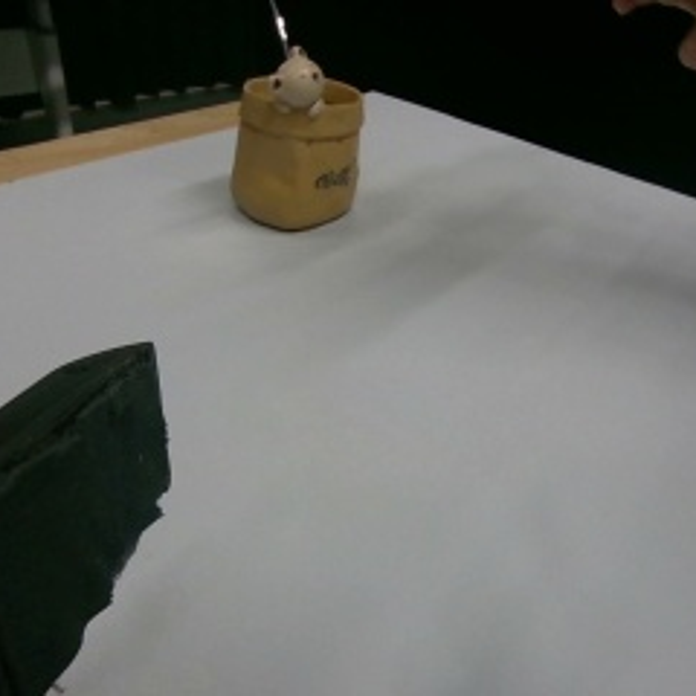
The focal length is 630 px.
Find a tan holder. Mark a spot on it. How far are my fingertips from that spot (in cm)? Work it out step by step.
Where the fingertips would meet: pixel (468, 390), depth ≈ 11.4 cm
Tan holder: pixel (297, 149), depth ≈ 37.5 cm
Forward = object depth − fingertip depth = 37.5 − 11.4 = 26.1 cm
Right of the fingertips ≈ -8.0 cm
Down from the fingertips ≈ -12.7 cm
Straight-line distance = √(forward² + right² + down²) = √(26.1² + (-8.0)² + (-12.7)²) = 30.1 cm
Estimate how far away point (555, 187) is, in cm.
53.4
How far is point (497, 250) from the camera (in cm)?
42.4
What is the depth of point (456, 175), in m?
0.521
